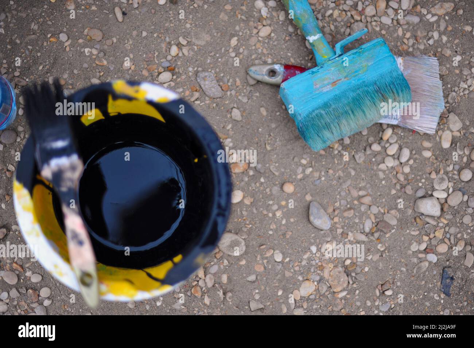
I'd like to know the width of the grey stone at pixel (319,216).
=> 2.2 centimetres
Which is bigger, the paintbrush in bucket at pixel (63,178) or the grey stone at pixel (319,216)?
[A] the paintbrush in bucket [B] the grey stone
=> A
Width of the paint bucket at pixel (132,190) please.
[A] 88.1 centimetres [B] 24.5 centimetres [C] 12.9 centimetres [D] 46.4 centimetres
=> B
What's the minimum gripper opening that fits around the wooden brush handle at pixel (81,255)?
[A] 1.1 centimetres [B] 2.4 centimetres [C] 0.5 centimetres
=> B
